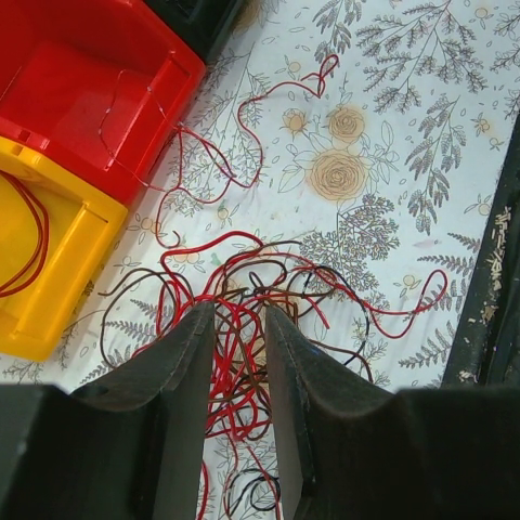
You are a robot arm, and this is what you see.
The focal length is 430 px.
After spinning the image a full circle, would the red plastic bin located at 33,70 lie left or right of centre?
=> left
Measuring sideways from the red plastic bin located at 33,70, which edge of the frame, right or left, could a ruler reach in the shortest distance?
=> left
